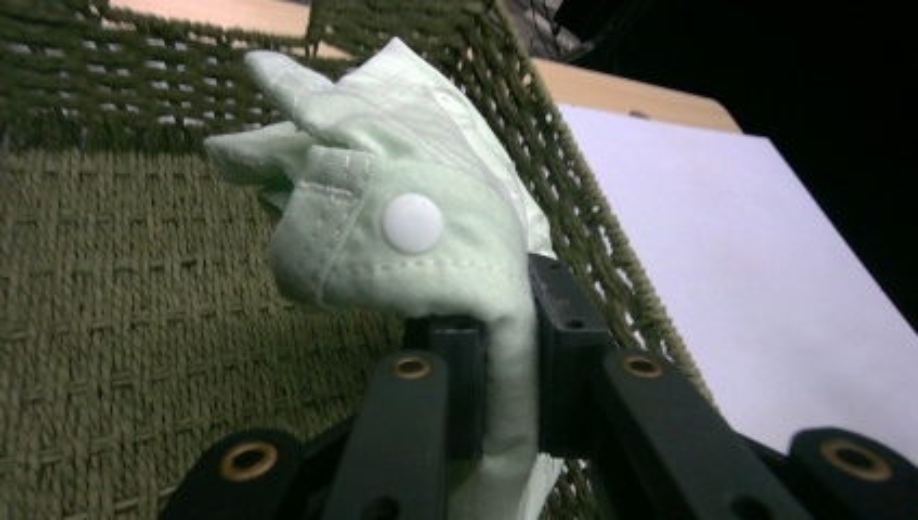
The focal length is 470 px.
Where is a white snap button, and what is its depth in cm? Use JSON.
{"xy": [412, 219], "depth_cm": 8.2}
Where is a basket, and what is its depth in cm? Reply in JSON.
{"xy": [161, 354], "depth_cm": 19.7}
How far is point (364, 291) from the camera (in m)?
0.082
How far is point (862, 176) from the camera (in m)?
0.993
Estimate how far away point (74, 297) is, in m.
0.192
